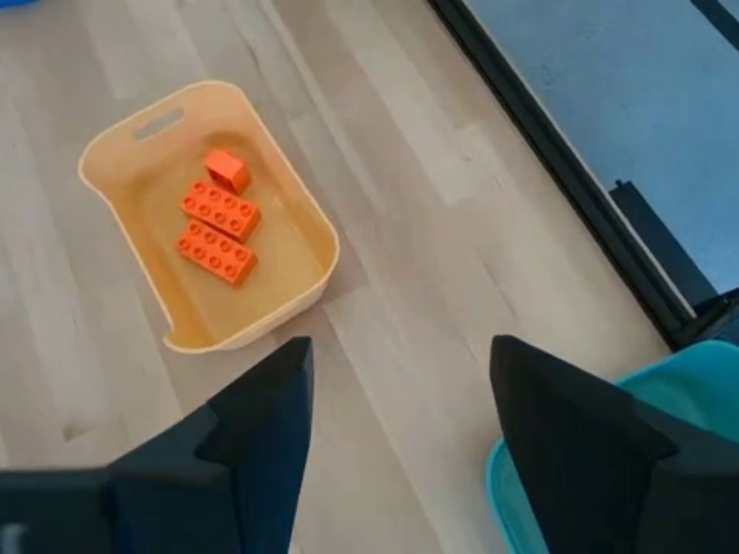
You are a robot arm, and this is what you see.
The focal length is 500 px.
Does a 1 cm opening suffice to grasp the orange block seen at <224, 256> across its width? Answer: No.
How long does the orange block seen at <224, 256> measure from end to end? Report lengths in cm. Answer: Looks like 6.9 cm.
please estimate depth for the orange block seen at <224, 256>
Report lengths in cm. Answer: That's 43.0 cm.
